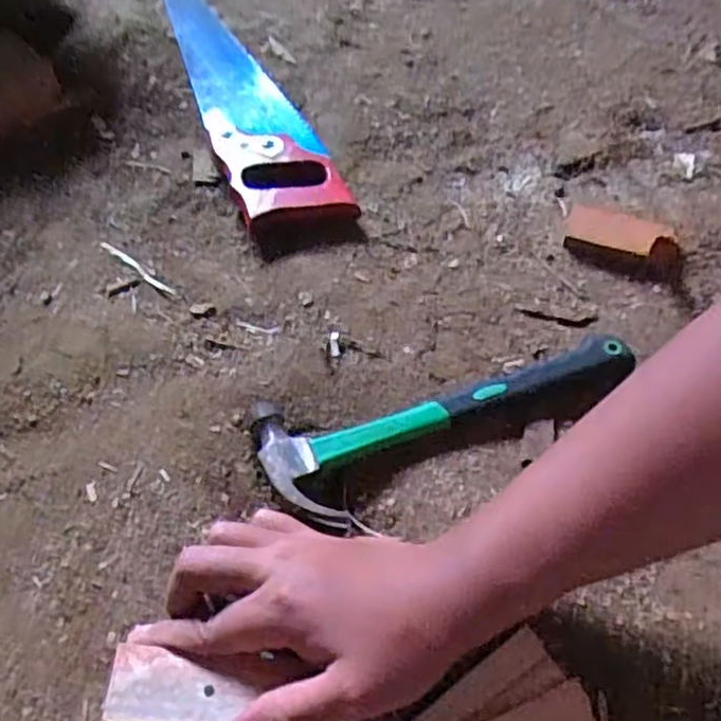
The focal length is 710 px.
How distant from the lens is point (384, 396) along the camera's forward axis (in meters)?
0.487

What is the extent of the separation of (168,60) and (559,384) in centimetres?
51.4

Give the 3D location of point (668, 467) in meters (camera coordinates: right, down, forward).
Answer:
(0.138, 0.048, 0.322)

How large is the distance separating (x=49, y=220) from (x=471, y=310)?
1.143 feet

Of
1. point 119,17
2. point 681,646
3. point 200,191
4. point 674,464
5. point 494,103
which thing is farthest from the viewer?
point 119,17

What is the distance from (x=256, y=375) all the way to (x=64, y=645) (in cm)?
20.0

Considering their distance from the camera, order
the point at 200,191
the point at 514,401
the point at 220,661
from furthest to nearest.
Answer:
the point at 200,191, the point at 514,401, the point at 220,661

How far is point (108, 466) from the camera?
1.471ft

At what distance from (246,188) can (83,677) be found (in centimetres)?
36.7

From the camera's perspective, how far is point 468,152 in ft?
2.117

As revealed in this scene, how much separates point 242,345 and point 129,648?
0.216m

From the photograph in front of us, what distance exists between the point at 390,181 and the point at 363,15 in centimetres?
28.2

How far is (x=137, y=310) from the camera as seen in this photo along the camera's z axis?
52.1 centimetres

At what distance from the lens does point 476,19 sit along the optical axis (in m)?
0.769

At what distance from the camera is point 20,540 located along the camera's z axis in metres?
0.421

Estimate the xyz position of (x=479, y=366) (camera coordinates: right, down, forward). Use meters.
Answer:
(0.084, 0.004, 0.506)

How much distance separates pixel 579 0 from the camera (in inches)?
31.86

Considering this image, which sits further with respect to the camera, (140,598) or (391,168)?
(391,168)

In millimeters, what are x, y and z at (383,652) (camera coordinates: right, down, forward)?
(11, 137, 338)

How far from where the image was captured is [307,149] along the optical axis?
1.969 feet

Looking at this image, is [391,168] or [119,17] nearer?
[391,168]

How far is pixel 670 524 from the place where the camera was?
1.099ft

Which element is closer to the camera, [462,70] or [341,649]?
[341,649]
